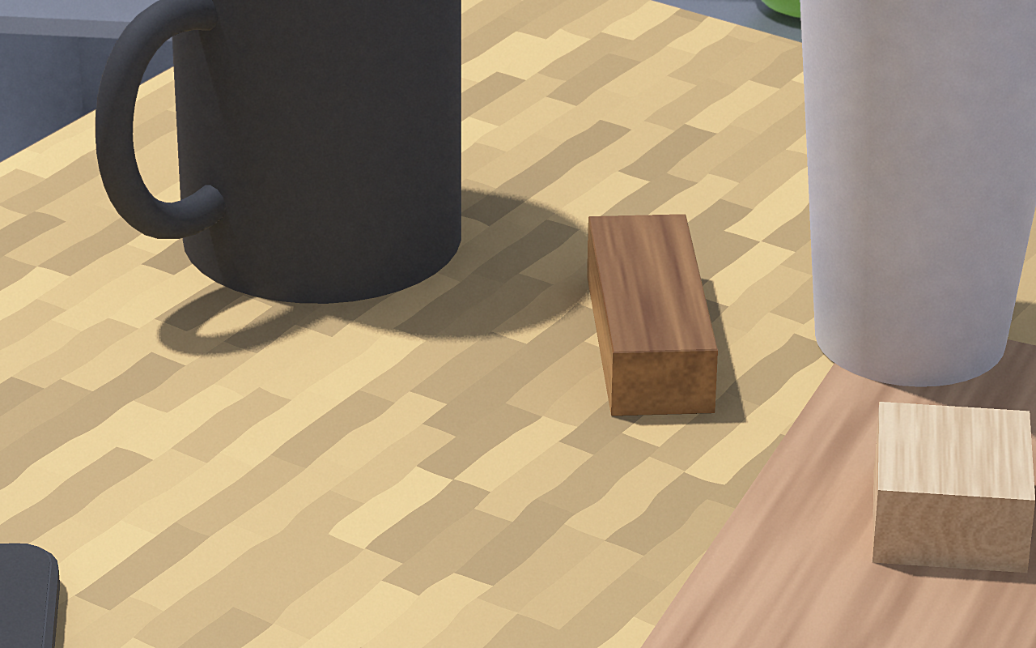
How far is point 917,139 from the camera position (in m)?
0.770

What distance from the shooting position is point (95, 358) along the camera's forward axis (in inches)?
32.40

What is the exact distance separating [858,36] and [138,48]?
0.601 feet

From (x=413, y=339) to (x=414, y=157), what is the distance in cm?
4.9

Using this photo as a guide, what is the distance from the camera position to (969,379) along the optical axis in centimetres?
81.6

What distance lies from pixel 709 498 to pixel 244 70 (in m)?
0.168

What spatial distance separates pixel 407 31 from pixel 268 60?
3.7 cm

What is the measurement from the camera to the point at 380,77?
2.690ft

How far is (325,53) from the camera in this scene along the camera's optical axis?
2.662 feet

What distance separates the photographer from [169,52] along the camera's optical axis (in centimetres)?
191.9

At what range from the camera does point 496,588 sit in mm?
734

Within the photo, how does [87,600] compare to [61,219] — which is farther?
[61,219]

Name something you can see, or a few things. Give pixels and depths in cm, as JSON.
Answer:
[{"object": "mug", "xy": [298, 142], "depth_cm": 82.4}]

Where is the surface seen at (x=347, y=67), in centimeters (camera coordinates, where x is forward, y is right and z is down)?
(81.5, -4.4, -6.6)

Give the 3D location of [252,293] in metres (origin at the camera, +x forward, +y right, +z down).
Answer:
(0.852, -0.072, -0.008)

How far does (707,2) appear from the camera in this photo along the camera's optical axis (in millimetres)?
1693

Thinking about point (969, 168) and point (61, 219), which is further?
point (61, 219)

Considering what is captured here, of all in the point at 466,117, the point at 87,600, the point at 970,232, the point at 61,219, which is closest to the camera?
the point at 87,600
